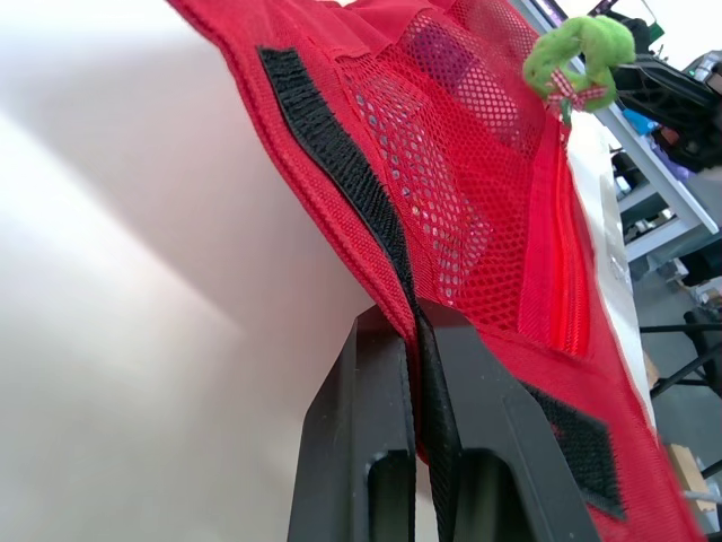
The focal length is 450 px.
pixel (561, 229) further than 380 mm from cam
Nope
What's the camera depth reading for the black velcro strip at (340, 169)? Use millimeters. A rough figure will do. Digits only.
86
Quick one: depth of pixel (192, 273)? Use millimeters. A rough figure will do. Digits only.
106
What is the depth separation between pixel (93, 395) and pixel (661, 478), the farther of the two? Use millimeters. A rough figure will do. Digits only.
30
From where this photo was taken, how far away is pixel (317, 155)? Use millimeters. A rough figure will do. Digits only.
84
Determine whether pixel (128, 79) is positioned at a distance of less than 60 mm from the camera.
Nope
